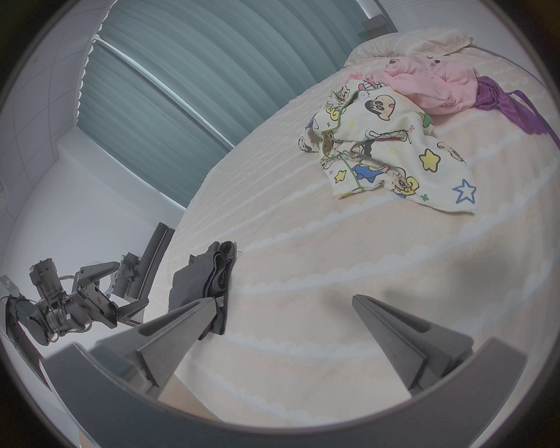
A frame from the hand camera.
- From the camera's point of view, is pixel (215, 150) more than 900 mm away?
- Yes
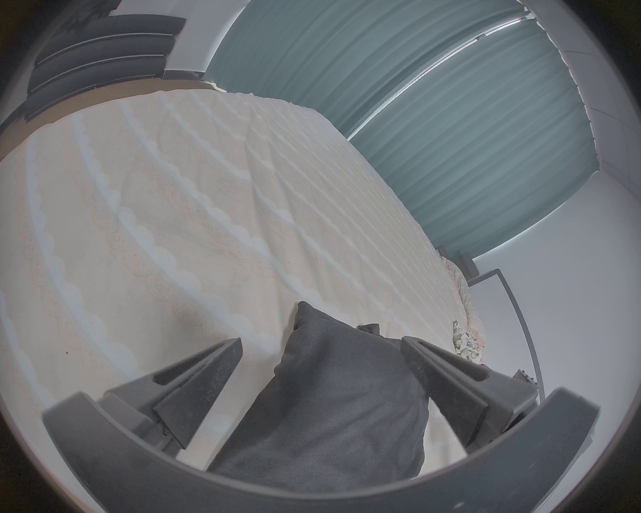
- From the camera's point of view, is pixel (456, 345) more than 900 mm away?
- No
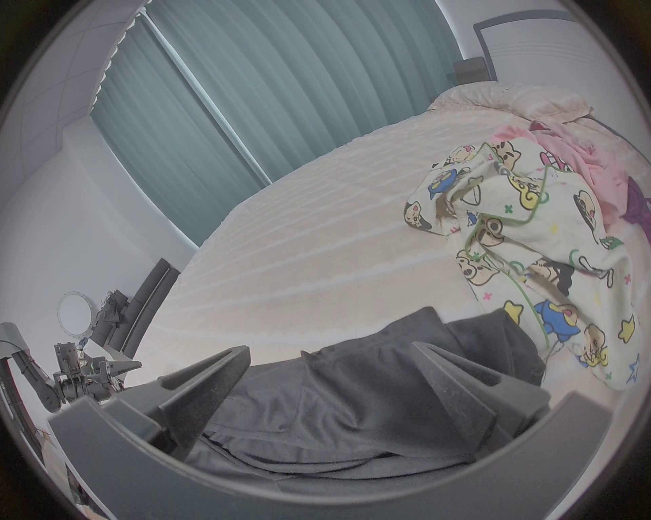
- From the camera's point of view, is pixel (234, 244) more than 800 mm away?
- No
